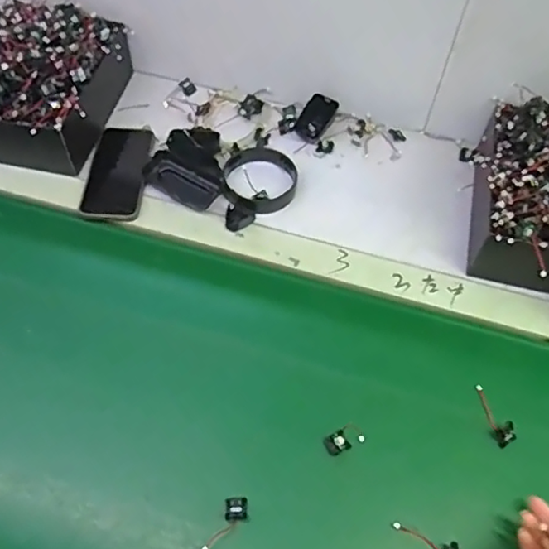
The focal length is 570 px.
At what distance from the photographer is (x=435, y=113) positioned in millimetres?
813

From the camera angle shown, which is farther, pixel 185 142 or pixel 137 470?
pixel 185 142

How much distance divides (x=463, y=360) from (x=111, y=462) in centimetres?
39.9

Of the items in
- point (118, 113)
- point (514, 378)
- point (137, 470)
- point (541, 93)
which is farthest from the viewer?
point (118, 113)

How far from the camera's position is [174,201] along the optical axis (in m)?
0.74

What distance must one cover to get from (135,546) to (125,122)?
0.56 meters

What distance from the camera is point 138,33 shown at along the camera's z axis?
883mm

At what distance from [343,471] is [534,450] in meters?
0.20

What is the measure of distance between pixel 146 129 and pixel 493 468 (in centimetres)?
62.0

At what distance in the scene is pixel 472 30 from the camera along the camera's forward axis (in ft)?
2.29

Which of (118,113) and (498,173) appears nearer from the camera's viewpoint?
(498,173)

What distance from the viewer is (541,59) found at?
0.71 metres

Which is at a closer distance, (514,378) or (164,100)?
(514,378)

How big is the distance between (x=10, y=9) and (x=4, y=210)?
0.29m

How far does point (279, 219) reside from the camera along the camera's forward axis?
0.74m

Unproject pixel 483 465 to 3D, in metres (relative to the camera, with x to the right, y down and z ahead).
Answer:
(0.214, 0.196, 0.581)

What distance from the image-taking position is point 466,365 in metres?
0.64

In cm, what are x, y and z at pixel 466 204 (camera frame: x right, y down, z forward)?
(26.0, -9.4, 76.9)

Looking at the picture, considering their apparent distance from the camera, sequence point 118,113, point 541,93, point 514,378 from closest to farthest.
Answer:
point 514,378, point 541,93, point 118,113

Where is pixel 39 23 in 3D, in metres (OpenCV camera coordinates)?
(-0.320, -0.342, 0.776)

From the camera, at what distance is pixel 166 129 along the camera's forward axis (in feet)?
2.69

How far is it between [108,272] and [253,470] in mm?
297

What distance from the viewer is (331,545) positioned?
545 mm
